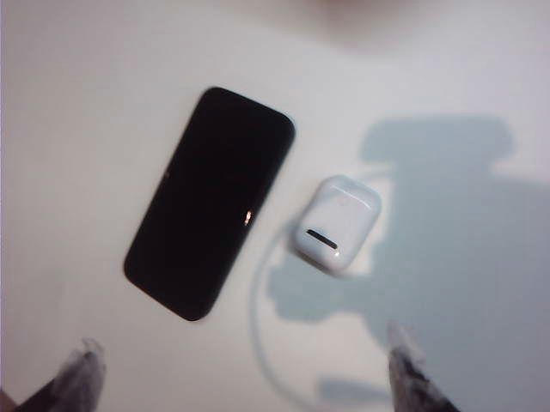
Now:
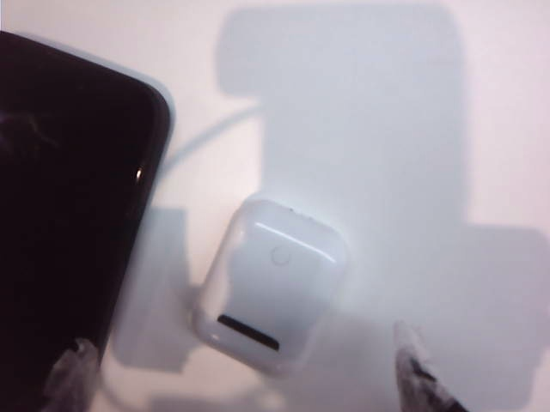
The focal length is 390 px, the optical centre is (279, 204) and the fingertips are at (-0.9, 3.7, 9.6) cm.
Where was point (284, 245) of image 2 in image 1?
[346, 197]
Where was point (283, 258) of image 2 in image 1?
[344, 203]
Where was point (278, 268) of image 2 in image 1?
[340, 207]
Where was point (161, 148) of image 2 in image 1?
[287, 148]
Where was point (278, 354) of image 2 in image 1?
[335, 251]
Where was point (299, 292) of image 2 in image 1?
[350, 221]
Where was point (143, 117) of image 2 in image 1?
[281, 131]
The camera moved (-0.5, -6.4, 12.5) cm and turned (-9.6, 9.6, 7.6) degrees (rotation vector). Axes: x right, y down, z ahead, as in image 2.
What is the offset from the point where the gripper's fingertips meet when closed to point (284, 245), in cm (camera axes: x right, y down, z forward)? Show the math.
Match in image 1: (346, 197)
Lens distortion: small
Corrected for the turn = (346, 197) rotated by (9.6, -9.6, -7.6) degrees = (275, 127)
Disparity in y = 127 - 245 = -118 px
Pixels from centre = 127 - 204 = -77 px
Depth = (focal length * move down - pixels from centre * move ahead) / disparity = (390 * (-6.4) - (-77) * 12.5) / (-118) = (-2496 - (-962.5)) / (-118) = -1533.5 / (-118) = 13.0 cm
Right of the camera = (x - centre x) * depth / focal length = (284 - 279) * 13.0 / 390 = 0.2 cm
Down from the camera = (y - centre y) * depth / focal length = (245 - 204) * 13.0 / 390 = 1.4 cm
From the fingertips = (right, down, depth) - fingertips = (0.2, 1.4, 13.0) - (-0.9, 3.7, 9.6) = (1.1, -2.3, 3.4) cm
Would the fingertips close on that exact spot? no
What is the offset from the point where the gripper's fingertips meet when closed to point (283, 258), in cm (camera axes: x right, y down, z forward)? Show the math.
Match in image 1: (344, 203)
Lens distortion: small
Corrected for the turn = (344, 203) rotated by (9.6, -9.6, -7.6) degrees = (274, 133)
Disparity in y = 133 - 258 = -125 px
Pixels from centre = 133 - 204 = -71 px
Depth = (focal length * move down - pixels from centre * move ahead) / disparity = (390 * (-6.4) - (-71) * 12.5) / (-125) = (-2496 - (-887.5)) / (-125) = -1608.5 / (-125) = 12.9 cm
Right of the camera = (x - centre x) * depth / focal length = (283 - 279) * 12.9 / 390 = 0.1 cm
Down from the camera = (y - centre y) * depth / focal length = (258 - 204) * 12.9 / 390 = 1.8 cm
From the fingertips = (right, down, depth) - fingertips = (0.1, 1.8, 12.9) - (-0.9, 3.7, 9.6) = (1.0, -1.9, 3.3) cm
Would the fingertips close on that exact spot? no
